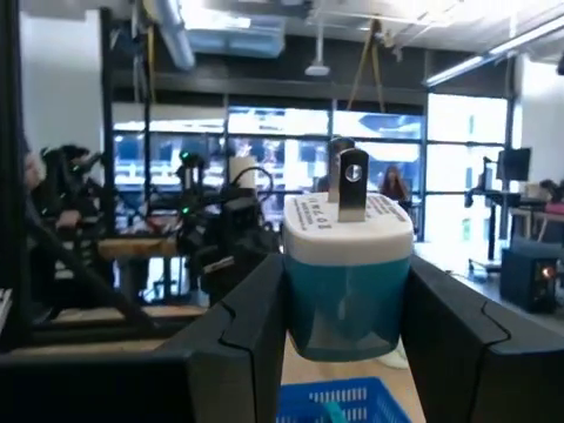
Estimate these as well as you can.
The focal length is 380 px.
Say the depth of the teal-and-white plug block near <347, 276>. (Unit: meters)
0.09
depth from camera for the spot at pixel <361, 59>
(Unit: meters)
4.11
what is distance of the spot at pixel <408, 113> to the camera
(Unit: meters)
4.21
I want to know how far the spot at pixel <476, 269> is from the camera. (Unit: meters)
3.53
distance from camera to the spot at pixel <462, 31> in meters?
3.81
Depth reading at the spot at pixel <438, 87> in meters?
4.19
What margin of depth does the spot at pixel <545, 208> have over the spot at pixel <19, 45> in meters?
2.47
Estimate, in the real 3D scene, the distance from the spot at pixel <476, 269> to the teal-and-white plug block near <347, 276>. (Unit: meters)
3.94
